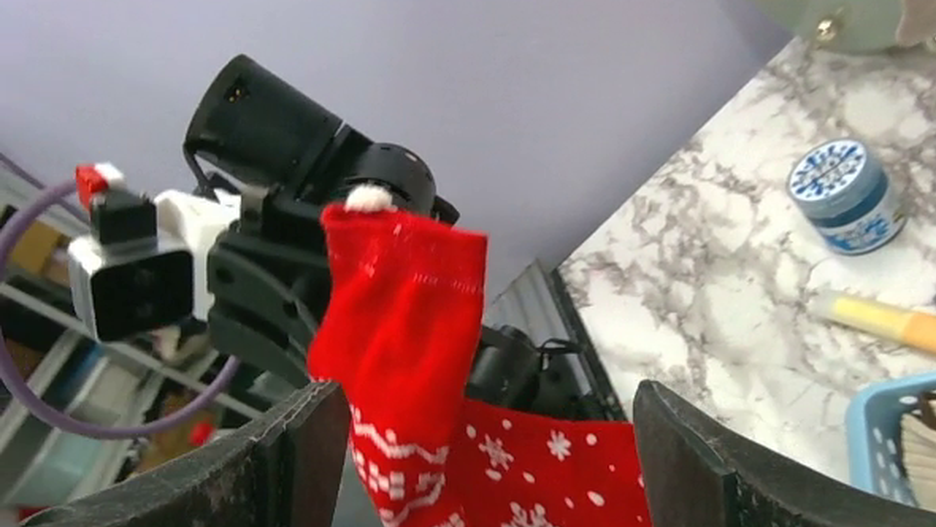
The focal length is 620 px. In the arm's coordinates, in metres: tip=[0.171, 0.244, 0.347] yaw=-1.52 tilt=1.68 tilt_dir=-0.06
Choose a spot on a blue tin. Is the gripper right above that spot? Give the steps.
Blue tin: at (849, 192)
Where the gripper would land: below the picture
Gap right in the picture ≈ 0.097 m
Gap up in the picture ≈ 0.298 m
Picture right, in the arm's axes = (cos(yaw), sin(yaw)) = (cos(-1.52), sin(-1.52)) = (0.051, -0.999)
Picture up, in the arm's axes = (-sin(yaw), cos(yaw)) = (0.999, 0.051)
Move = gap right × picture right + gap up × picture up = 0.097 × (0.051, -0.999) + 0.298 × (0.999, 0.051) = (0.303, -0.082) m
Goal = tip + move = (0.171, 0.244) + (0.303, -0.082) = (0.474, 0.162) m
Distance to move = √(0.303² + (-0.082)²) = 0.314 m
Lined up (within 0.02 m)? 0.314 ≥ 0.02, so no
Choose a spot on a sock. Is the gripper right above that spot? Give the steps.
Sock: at (494, 481)
Where the gripper would land: below the picture
Gap right in the picture ≈ -0.056 m
Gap up in the picture ≈ 0.027 m
Picture right, in the arm's axes = (cos(yaw), sin(yaw)) = (cos(-1.52), sin(-1.52)) = (0.051, -0.999)
Picture up, in the arm's axes = (-sin(yaw), cos(yaw)) = (0.999, 0.051)
Move = gap right × picture right + gap up × picture up = -0.056 × (0.051, -0.999) + 0.027 × (0.999, 0.051) = (0.024, 0.057) m
Goal = tip + move = (0.171, 0.244) + (0.024, 0.057) = (0.195, 0.301) m
Distance to move = √(0.024² + 0.057²) = 0.062 m
Lined up (within 0.02 m)? 0.062 ≥ 0.02, so no
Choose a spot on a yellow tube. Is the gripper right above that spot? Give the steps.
Yellow tube: at (897, 327)
Where the gripper would land: below the picture
Gap right in the picture ≈ 0.071 m
Gap up in the picture ≈ 0.213 m
Picture right, in the arm's axes = (cos(yaw), sin(yaw)) = (cos(-1.52), sin(-1.52)) = (0.051, -0.999)
Picture up, in the arm's axes = (-sin(yaw), cos(yaw)) = (0.999, 0.051)
Move = gap right × picture right + gap up × picture up = 0.071 × (0.051, -0.999) + 0.213 × (0.999, 0.051) = (0.216, -0.060) m
Goal = tip + move = (0.171, 0.244) + (0.216, -0.060) = (0.387, 0.184) m
Distance to move = √(0.216² + (-0.060)²) = 0.224 m
Lined up (within 0.02 m)? 0.224 ≥ 0.02, so no
